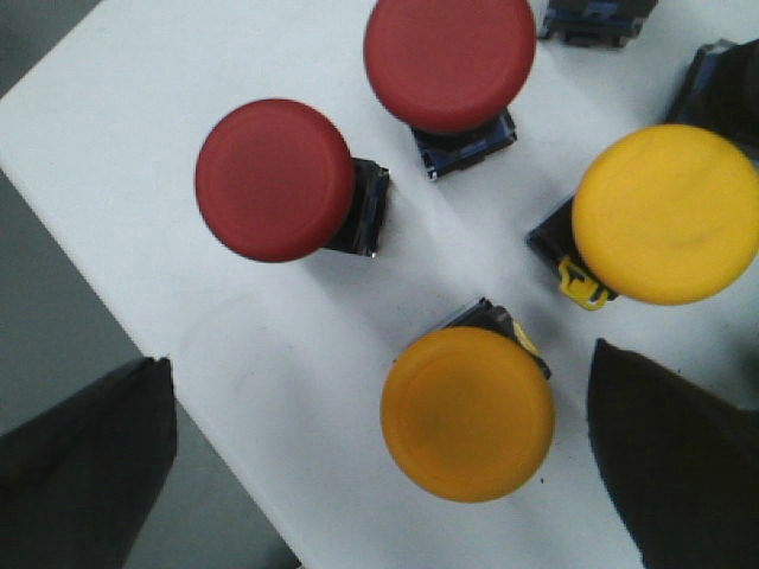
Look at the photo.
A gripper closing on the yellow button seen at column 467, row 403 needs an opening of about 0.04 m.
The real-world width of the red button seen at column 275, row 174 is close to 0.04 m.
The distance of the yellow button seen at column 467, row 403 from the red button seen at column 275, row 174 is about 0.07 m.
